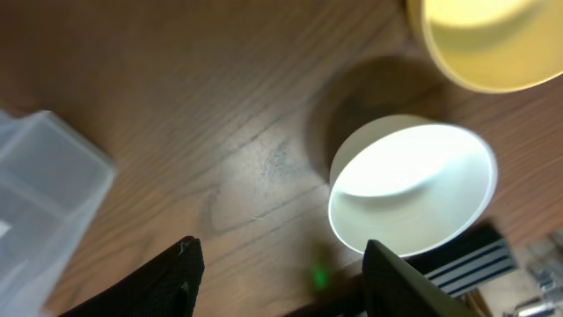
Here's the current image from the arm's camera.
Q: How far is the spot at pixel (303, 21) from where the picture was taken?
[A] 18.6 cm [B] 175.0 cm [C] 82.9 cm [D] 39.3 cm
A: [A] 18.6 cm
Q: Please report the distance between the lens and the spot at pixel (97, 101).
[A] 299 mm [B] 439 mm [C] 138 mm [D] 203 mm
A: [D] 203 mm
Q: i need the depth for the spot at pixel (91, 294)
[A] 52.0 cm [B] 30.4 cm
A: [B] 30.4 cm
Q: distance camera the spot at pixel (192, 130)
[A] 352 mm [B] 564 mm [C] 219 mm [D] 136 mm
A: [C] 219 mm
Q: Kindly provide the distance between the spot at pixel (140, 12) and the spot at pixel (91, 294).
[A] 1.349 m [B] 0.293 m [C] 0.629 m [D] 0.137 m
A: [B] 0.293 m
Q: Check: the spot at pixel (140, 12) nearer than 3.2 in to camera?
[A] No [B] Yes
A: [A] No
